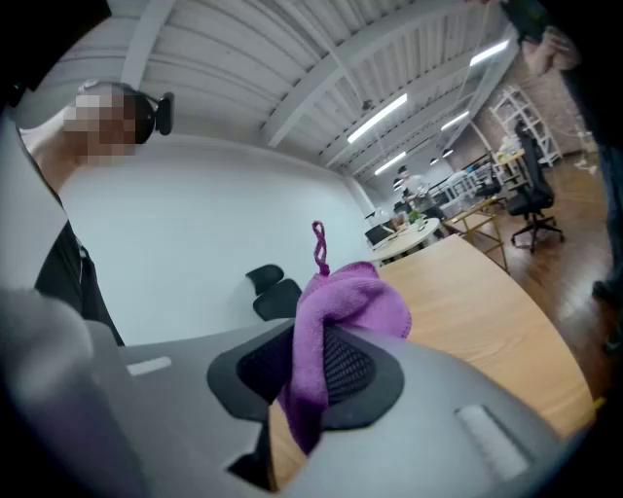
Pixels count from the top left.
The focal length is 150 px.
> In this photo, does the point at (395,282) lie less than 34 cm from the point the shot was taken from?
No
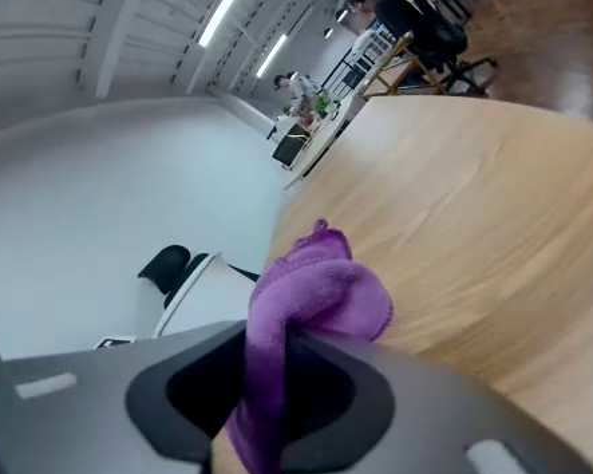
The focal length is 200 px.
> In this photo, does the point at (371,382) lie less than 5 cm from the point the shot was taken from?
No
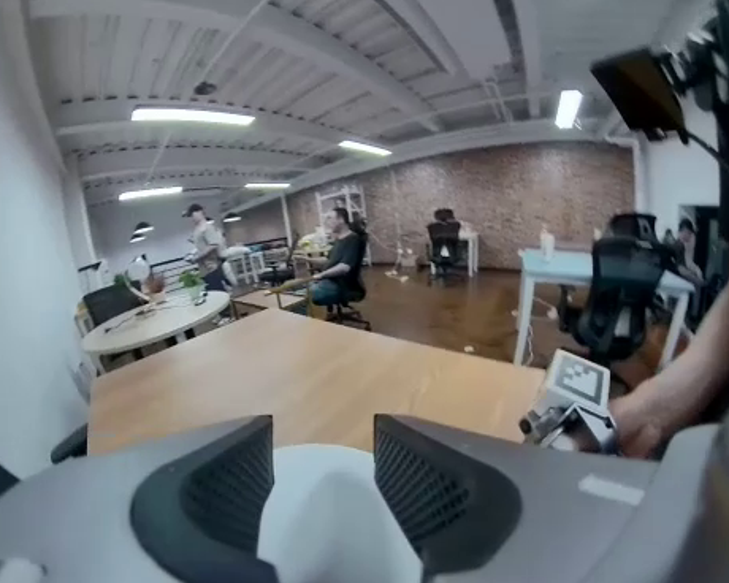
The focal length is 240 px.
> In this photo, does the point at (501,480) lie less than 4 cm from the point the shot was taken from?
No
